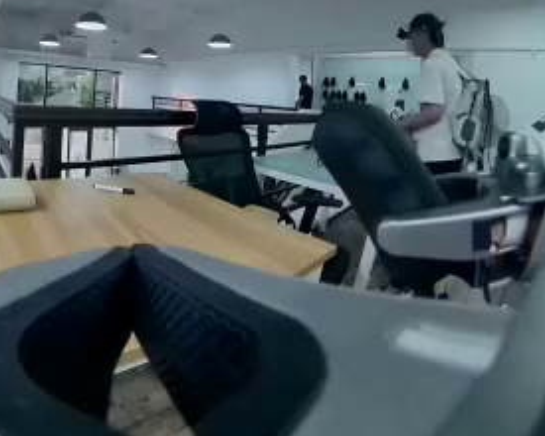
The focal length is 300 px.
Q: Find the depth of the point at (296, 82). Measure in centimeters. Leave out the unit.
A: 635.4
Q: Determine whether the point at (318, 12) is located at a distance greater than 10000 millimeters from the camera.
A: No
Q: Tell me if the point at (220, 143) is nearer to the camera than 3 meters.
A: Yes
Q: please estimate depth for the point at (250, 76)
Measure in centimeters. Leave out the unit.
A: 626.0
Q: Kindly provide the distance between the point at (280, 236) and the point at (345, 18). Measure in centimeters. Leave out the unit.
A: 628.8
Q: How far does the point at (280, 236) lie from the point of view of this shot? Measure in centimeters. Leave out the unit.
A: 86.2
